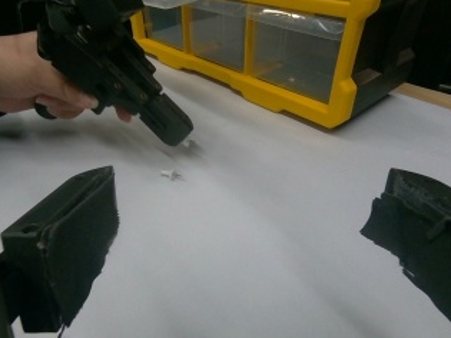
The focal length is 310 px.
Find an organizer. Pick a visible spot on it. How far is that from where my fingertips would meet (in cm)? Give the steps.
Where the fingertips would meet: pixel (240, 183), depth ≈ 11.2 cm
Organizer: pixel (308, 52), depth ≈ 30.4 cm
Forward = object depth − fingertip depth = 30.4 − 11.2 = 19.2 cm
Right of the fingertips ≈ 8.2 cm
Down from the fingertips ≈ -11.7 cm
Straight-line distance = √(forward² + right² + down²) = √(19.2² + 8.2² + (-11.7)²) = 23.9 cm
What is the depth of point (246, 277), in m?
0.189
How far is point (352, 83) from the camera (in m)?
0.282
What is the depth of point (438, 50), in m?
1.424
